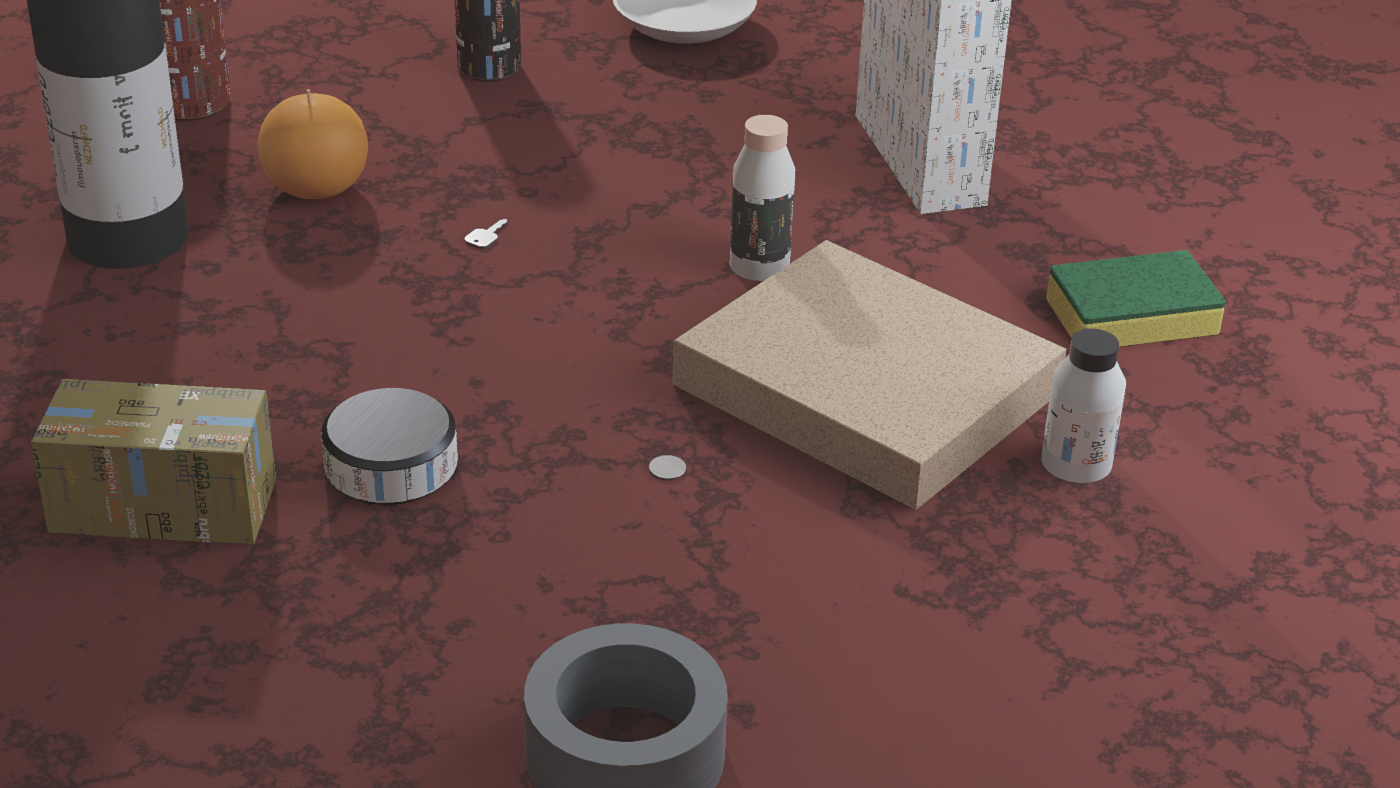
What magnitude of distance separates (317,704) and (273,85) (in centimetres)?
73.3

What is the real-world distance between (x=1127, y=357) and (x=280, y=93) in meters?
0.730

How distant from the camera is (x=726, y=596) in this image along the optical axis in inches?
53.83

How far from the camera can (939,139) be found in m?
1.689

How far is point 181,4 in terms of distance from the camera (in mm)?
1749

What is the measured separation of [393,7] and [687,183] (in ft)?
1.265

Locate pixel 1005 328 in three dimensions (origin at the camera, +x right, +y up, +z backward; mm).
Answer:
(207, 44, -1538)

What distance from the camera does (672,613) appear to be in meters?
1.354

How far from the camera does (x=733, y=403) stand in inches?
59.32

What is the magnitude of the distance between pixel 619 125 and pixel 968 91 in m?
0.304

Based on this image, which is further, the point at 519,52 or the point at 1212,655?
the point at 519,52

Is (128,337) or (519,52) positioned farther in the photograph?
(519,52)

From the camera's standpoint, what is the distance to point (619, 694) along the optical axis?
4.209ft

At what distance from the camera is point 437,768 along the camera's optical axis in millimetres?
1246

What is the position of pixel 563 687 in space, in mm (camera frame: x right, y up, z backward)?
(-75, -162, -1249)

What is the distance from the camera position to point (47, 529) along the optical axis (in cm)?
139.6

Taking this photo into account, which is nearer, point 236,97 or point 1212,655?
point 1212,655
